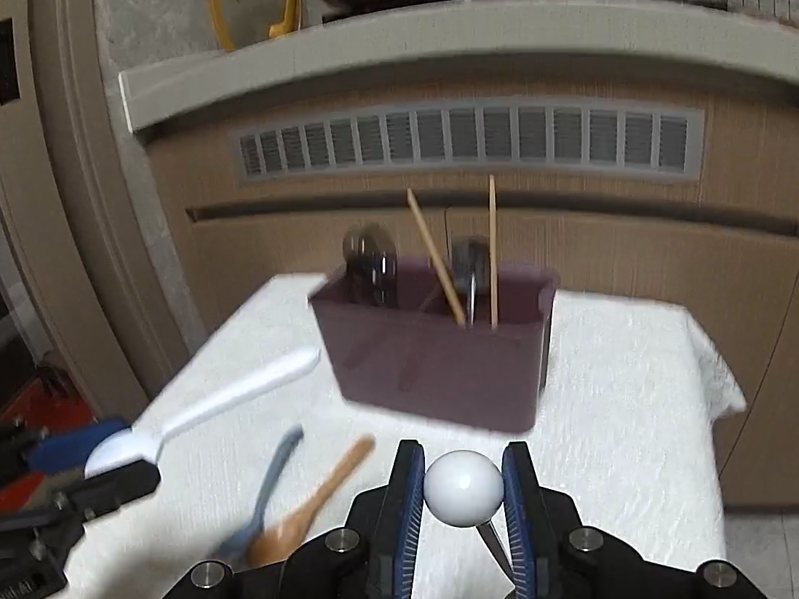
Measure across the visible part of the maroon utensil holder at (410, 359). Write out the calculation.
Real size ≈ 11.9 cm
Opposite edges: (418, 415), (435, 275)
Size in pixels = √((435 - 418)² + (415 - 275)²) = 141 px
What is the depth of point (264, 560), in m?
0.262
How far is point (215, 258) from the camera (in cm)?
65.4
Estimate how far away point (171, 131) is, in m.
0.532
